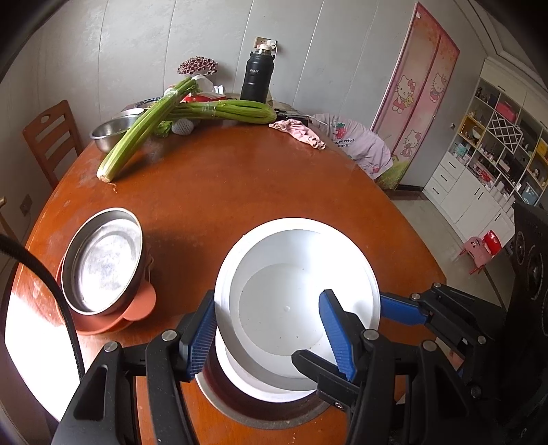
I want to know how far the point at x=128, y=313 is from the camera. 0.155 metres
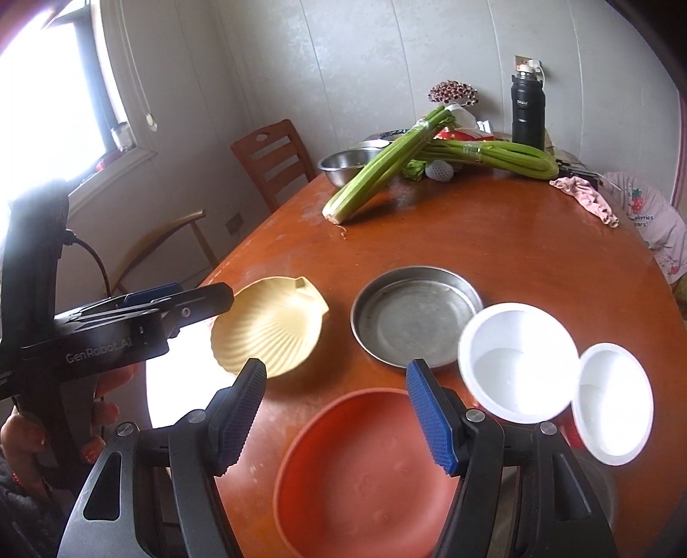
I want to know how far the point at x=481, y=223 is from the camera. 0.375 metres
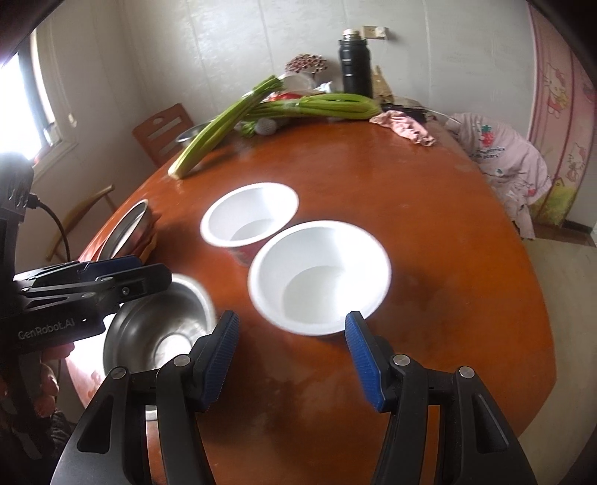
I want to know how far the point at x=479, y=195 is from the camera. 0.283 metres
